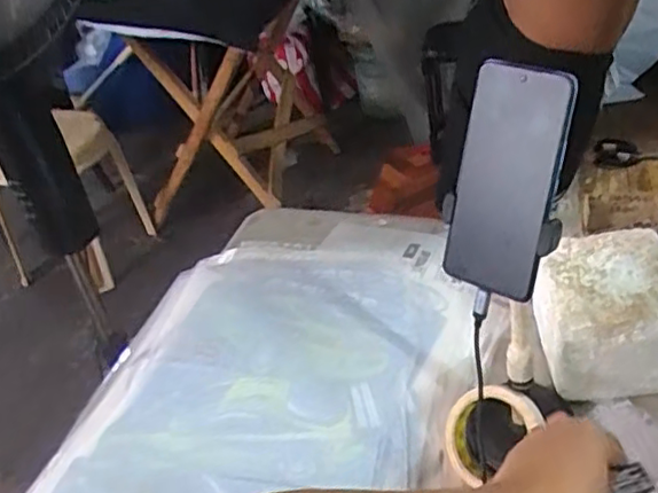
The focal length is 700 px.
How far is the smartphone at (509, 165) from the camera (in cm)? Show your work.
Edges: (532, 68), (494, 294)
True span across the view ≈ 16.5 cm
Apparent span = √((532 − 494)² + (294 − 68)²) = 229 px
Distance from the camera = focal length × true span ÷ apparent span = 700 × 16.5 ÷ 229 = 50.4 cm
